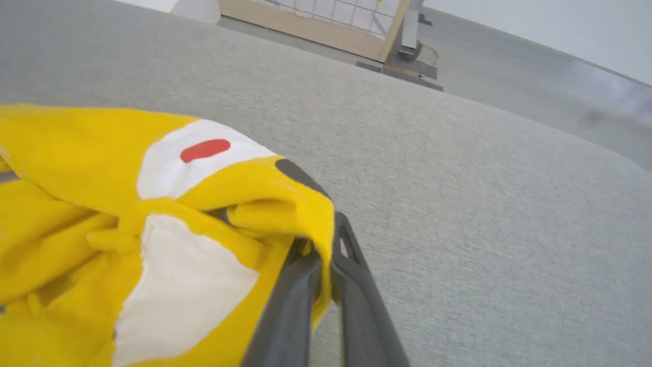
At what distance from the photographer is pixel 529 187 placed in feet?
0.857

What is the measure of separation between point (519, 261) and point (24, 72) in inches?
16.11

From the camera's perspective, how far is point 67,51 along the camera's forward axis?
22.1cm

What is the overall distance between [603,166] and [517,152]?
0.104 metres

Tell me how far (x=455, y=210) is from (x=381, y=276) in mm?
86

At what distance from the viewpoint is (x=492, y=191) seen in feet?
0.814

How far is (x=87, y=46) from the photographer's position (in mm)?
228

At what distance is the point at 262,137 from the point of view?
21.9 cm

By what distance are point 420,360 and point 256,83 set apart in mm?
239

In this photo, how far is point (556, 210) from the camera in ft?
0.846

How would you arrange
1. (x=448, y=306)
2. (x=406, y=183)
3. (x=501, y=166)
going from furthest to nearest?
(x=501, y=166) > (x=406, y=183) > (x=448, y=306)

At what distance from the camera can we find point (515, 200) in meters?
0.249

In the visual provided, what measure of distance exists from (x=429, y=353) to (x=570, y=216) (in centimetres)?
19.2

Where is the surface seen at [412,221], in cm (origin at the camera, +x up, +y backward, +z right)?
(-2.8, -21.6, 6.4)

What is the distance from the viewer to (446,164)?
0.249 metres

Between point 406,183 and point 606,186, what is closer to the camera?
point 406,183

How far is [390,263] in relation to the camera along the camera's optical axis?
19.6cm

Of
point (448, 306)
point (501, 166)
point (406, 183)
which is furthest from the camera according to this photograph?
point (501, 166)

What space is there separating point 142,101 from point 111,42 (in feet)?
0.258

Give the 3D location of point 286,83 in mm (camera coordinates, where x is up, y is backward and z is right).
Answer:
(89, -254, -35)

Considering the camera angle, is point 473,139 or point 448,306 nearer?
point 448,306

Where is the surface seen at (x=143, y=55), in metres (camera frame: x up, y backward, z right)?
(0.109, -0.235, -0.155)

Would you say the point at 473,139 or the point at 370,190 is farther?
the point at 473,139
